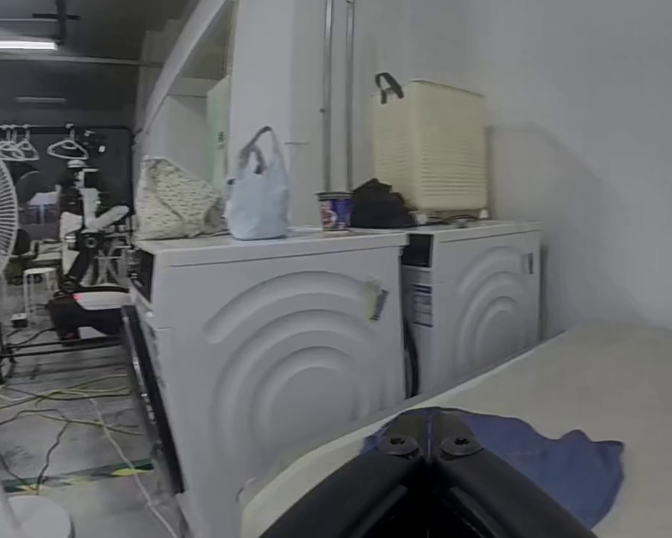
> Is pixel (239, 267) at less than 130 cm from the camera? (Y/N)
Y
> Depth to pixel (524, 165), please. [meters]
1.500 m
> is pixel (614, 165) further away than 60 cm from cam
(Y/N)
Y
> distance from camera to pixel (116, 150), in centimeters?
273.0 cm
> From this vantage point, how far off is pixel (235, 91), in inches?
93.5 in
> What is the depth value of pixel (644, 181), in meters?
1.090 m
